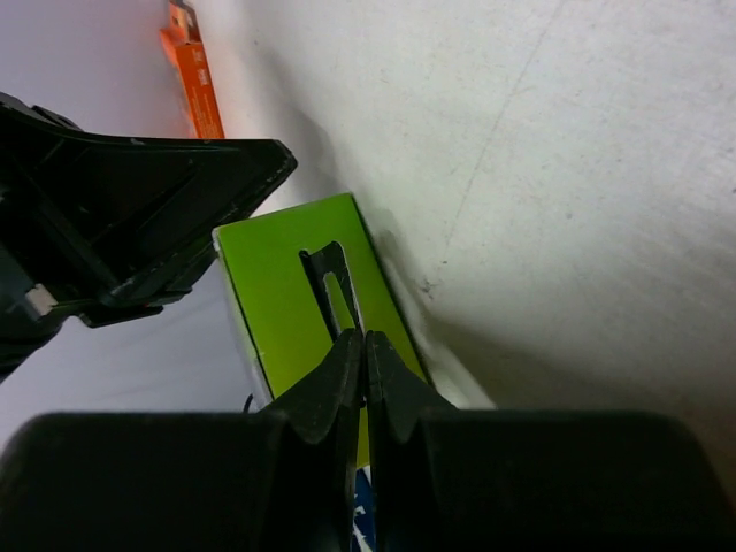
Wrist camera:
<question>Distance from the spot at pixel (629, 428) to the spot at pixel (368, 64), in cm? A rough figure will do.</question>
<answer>About 12 centimetres.</answer>
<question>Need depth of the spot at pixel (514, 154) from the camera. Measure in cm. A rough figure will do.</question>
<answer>About 9 centimetres.</answer>
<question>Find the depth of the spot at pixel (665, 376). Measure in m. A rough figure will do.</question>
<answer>About 0.07 metres.</answer>
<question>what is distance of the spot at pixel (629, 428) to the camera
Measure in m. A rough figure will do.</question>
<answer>About 0.03 metres.</answer>
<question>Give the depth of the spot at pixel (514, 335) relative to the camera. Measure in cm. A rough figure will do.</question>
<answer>About 11 centimetres.</answer>
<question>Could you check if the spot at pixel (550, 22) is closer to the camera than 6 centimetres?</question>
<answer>No.</answer>
